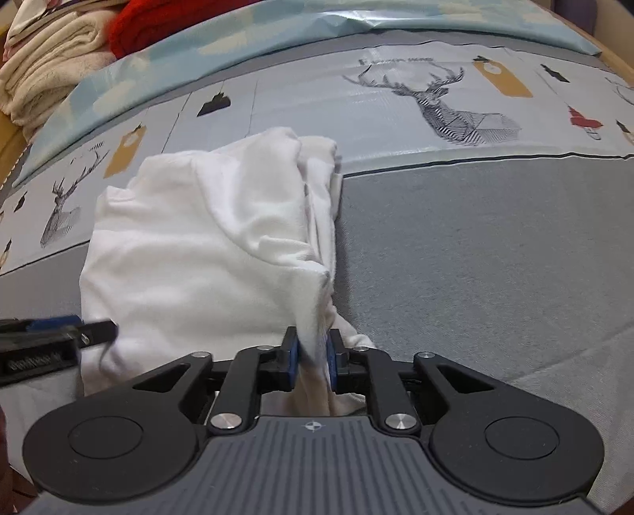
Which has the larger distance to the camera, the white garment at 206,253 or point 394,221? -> Point 394,221.
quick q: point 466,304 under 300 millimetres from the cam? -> Yes.
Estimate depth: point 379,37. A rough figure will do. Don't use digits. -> Four hundred forty millimetres.
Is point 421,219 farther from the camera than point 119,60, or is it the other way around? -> Point 119,60.
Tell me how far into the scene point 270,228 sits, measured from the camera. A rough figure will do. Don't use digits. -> One hundred sixty millimetres.
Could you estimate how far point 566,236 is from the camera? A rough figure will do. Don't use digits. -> One hundred ninety-seven millimetres.
